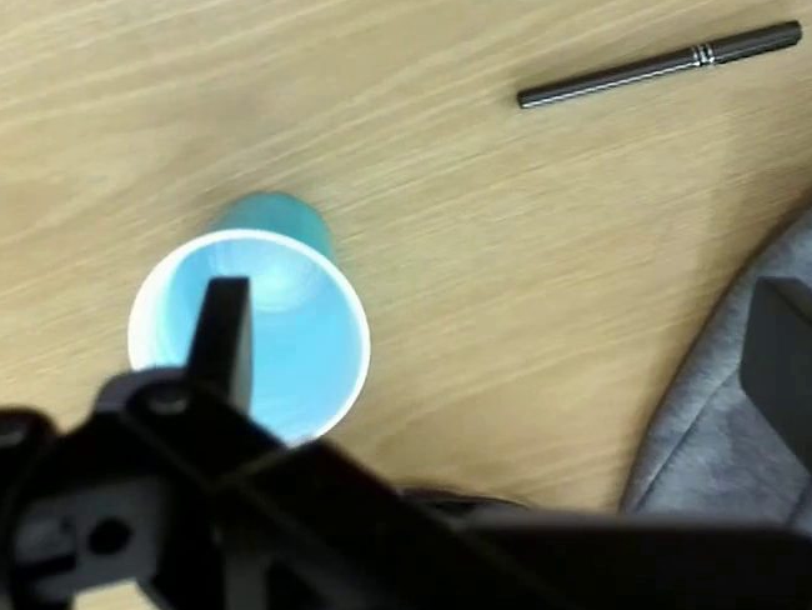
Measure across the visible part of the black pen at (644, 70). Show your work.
Actual span ~ 13.7 cm
Opposite edges: (517, 103), (801, 31)
Span in pixels = sqrt((801 - 517)**2 + (103 - 31)**2) = 293 px
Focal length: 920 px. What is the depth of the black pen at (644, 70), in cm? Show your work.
Depth = focal length * actual span / span in pixels = 920 * 13.7 / 293 = 43.0 cm
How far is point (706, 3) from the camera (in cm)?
43.9
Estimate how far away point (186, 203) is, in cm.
47.0
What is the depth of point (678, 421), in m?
0.486
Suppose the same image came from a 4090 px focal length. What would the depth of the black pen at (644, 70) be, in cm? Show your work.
Depth = focal length * actual span / span in pixels = 4090 * 13.7 / 293 = 191.2 cm
